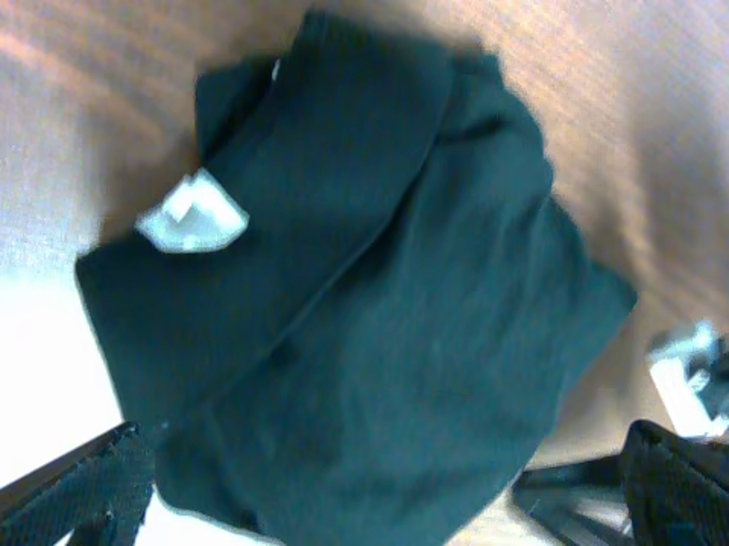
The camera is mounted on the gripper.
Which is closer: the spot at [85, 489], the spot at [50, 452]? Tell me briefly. Going with the spot at [85, 489].
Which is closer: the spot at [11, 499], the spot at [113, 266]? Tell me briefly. Going with the spot at [11, 499].
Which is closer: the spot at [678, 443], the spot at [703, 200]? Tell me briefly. Going with the spot at [678, 443].
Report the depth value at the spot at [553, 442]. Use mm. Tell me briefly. Close to 299 mm.
